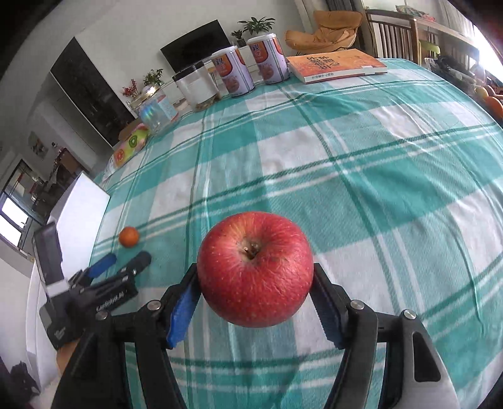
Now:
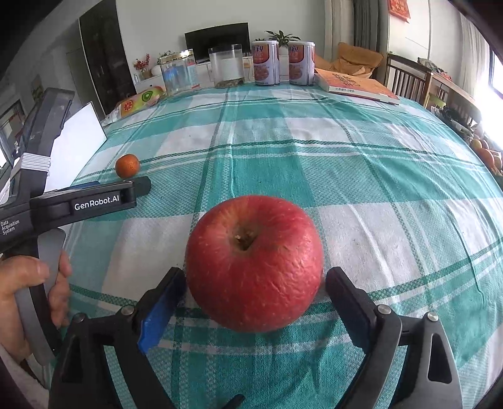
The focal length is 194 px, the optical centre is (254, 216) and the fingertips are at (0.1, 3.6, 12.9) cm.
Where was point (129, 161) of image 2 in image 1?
[128, 235]
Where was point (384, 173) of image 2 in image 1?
[366, 195]
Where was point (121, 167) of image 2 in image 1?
[124, 242]
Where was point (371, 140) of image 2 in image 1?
[354, 144]
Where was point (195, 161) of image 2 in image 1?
[179, 224]
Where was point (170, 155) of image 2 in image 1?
[160, 218]
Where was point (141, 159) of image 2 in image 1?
[138, 224]
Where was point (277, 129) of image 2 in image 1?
[249, 164]
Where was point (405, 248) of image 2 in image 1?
[381, 296]
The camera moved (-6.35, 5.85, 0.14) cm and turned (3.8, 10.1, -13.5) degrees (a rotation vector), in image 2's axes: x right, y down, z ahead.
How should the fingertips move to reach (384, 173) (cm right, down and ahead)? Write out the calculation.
Match in image 1: (366, 195)
Lens distortion: too large to triangulate
Depth by eye ≈ 17.1 cm
Right of the camera ≈ 13.9 cm
Down from the camera ≈ -4.6 cm
Offset = (right, down, depth) - fingertips = (13.9, -4.6, 17.1) - (0.1, 3.6, 12.9) = (13.8, -8.2, 4.2) cm
Would the fingertips close on that exact spot? no
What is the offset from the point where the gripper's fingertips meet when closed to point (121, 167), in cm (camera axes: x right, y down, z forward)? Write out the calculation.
Match in image 1: (124, 242)
Lens distortion: too large to triangulate
Depth by eye ≈ 18.3 cm
Right of the camera ≈ -15.5 cm
Down from the camera ≈ -5.7 cm
Offset = (right, down, depth) - fingertips = (-15.5, -5.7, 18.3) - (0.1, 3.6, 12.9) = (-15.6, -9.3, 5.4) cm
Would the fingertips close on that exact spot? no
